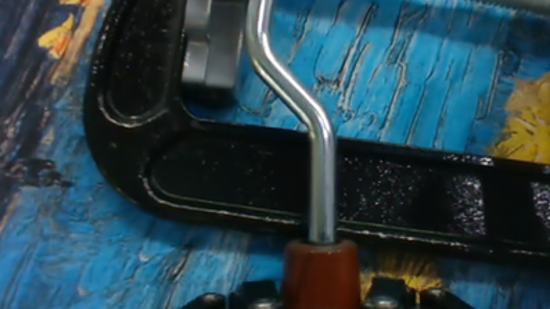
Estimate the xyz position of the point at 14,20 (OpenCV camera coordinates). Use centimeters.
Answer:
(-11.9, -6.2, 29.9)

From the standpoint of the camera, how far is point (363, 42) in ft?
0.982

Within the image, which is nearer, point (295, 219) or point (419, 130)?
point (295, 219)

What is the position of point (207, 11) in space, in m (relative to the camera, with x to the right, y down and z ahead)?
(-0.028, -0.059, 0.261)

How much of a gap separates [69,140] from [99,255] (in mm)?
53

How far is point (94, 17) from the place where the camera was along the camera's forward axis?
29.9cm

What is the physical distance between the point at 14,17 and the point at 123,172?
0.305 ft

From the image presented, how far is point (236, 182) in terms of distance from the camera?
0.276 metres

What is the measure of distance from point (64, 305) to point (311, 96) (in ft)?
0.453

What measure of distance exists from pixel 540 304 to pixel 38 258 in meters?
0.223

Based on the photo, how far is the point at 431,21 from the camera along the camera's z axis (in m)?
0.302

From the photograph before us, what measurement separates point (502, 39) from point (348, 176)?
4.24 inches

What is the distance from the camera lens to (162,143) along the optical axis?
0.908 feet

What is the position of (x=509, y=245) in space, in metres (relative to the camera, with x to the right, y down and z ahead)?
(0.104, 0.041, 0.274)

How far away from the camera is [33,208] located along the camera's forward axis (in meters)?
0.286

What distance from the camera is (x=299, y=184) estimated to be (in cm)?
27.5

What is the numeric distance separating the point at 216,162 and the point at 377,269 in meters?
0.087

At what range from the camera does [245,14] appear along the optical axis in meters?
0.266

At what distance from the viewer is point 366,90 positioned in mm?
296
